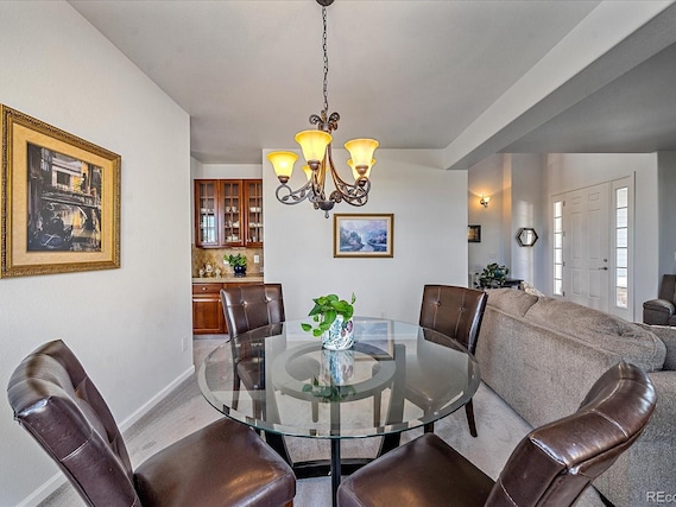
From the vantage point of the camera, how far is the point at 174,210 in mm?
2870

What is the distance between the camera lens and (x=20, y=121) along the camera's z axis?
149cm

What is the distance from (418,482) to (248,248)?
4130mm

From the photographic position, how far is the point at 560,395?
1.83 meters

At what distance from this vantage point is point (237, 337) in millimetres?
2178

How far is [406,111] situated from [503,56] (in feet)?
3.23

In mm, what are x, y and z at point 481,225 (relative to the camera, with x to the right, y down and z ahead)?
(2976, -592, 6658)

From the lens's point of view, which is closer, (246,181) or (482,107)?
(482,107)

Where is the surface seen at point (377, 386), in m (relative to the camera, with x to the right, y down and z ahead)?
(0.17, 0.58, 1.41)

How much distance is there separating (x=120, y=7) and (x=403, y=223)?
3.33 meters

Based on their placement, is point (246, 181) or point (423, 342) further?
point (246, 181)

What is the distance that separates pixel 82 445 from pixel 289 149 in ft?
12.6

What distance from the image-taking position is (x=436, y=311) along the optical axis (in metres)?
2.50

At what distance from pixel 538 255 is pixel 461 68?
553 cm

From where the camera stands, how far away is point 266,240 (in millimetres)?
4168

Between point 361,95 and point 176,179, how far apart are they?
178cm

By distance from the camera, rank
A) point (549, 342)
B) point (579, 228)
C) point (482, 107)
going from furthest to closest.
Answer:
1. point (579, 228)
2. point (482, 107)
3. point (549, 342)

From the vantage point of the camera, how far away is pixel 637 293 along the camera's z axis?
4.68m

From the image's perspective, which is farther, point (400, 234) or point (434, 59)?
point (400, 234)

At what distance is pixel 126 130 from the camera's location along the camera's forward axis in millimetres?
2257

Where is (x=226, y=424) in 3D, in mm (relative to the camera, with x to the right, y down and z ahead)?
(-473, 725, 1382)

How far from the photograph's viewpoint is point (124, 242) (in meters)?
2.24

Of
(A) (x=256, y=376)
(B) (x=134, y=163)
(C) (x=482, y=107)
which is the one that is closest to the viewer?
(A) (x=256, y=376)
